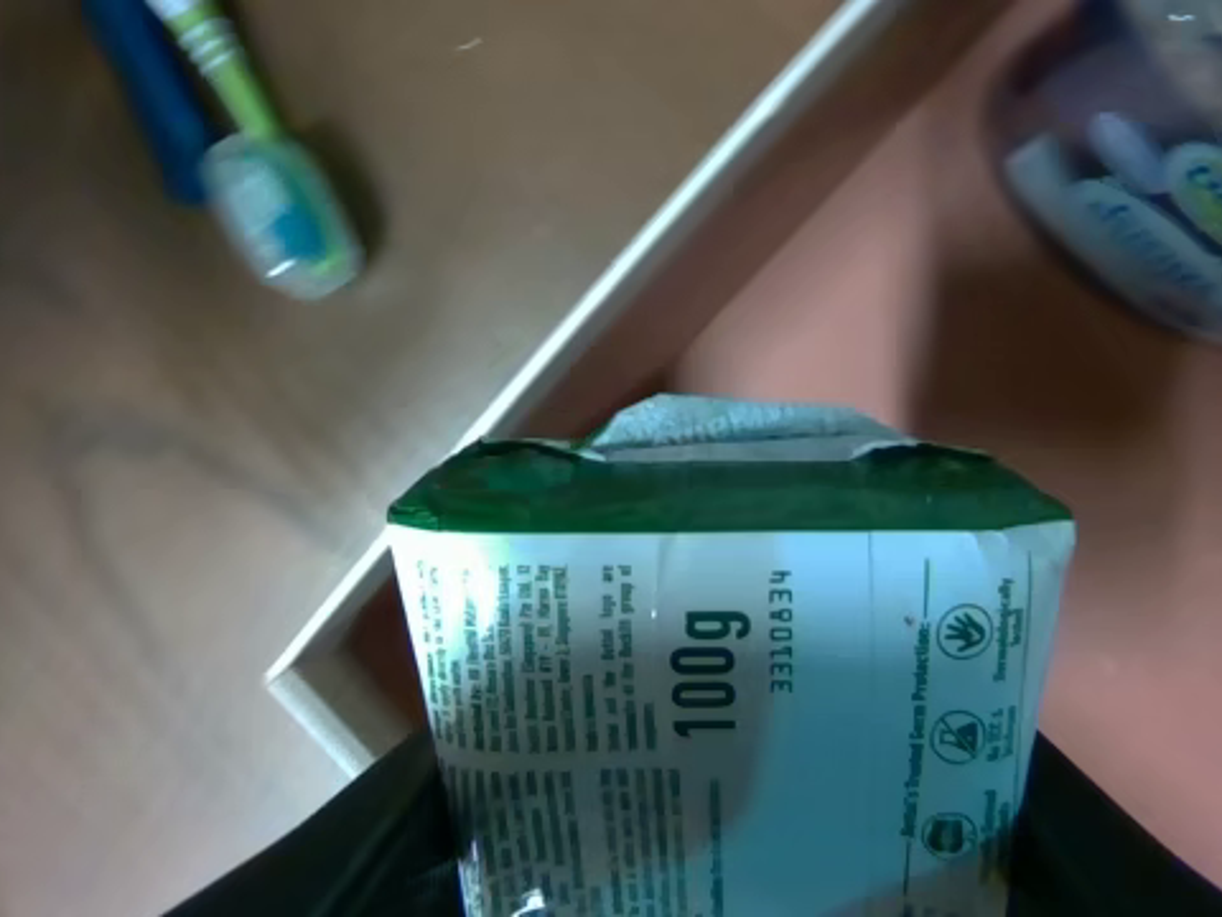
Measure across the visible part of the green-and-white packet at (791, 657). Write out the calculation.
True size ≈ 5.1 cm
Opposite edges: (416, 657), (1047, 657)
Size in the image = 1047 − 416 = 631 px
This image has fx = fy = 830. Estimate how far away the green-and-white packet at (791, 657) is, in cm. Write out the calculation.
Distance = focal length × true size / size in the image = 830 × 5.1 / 631 = 6.7 cm
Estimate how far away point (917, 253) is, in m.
0.190
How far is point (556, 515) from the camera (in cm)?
6.6
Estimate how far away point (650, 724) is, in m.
0.068
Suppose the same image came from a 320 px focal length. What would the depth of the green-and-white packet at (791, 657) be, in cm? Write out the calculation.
Distance = focal length × true size / size in the image = 320 × 5.1 / 631 = 2.6 cm
